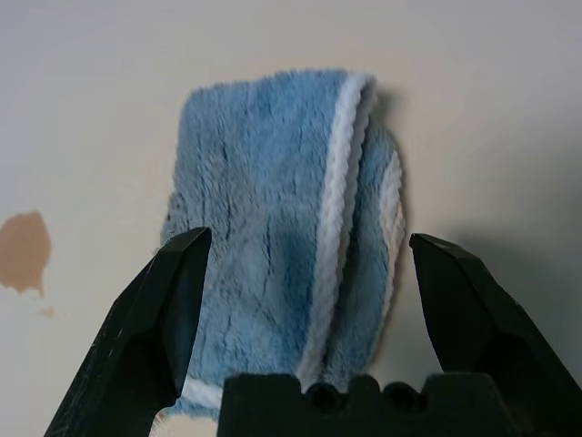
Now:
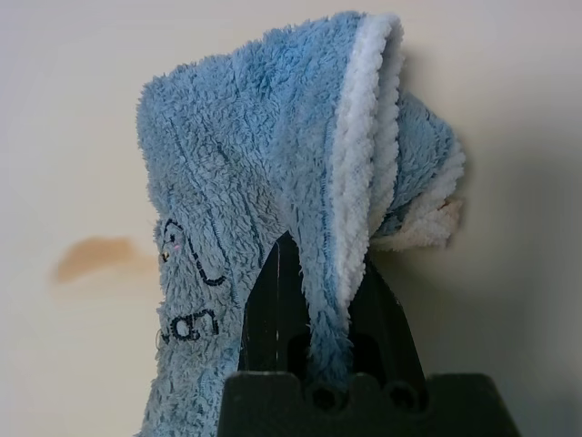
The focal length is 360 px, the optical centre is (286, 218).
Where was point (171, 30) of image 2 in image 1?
[66, 82]
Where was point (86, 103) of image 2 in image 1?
[20, 133]
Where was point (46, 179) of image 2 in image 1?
out of view
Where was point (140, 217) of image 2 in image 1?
[43, 197]
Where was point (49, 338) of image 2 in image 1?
out of view
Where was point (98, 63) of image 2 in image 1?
[28, 107]
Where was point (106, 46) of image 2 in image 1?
[33, 97]
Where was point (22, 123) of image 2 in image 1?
out of view
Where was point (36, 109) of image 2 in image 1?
out of view
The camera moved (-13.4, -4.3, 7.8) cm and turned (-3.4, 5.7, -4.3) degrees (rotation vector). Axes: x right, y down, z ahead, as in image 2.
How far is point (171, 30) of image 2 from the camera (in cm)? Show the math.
Match in image 1: (66, 82)
Lens distortion: small
Without the rotation = (66, 82) rotated by (3.4, -5.7, 4.3) degrees = (20, 27)
Shift in x = 20 - 171 = -151 px
Pixels from centre = 20 - 286 = -266 px
Depth = (focal length * move right - pixels from centre * move ahead) / shift = (360 * (-13.4) - (-266) * 7.8) / (-151) = (-4824 - (-2074.8)) / (-151) = -2749.2 / (-151) = 18.2 cm
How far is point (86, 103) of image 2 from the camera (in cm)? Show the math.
Match in image 1: (20, 133)
Lens distortion: small
Without the rotation = (20, 133) rotated by (3.4, -5.7, 4.3) degrees = (-37, 78)
Shift in x = -37 - 86 = -123 px
Pixels from centre = -37 - 286 = -323 px
Depth = (focal length * move right - pixels from centre * move ahead) / shift = (360 * (-13.4) - (-323) * 7.8) / (-123) = (-4824 - (-2519.4)) / (-123) = -2304.6 / (-123) = 18.7 cm
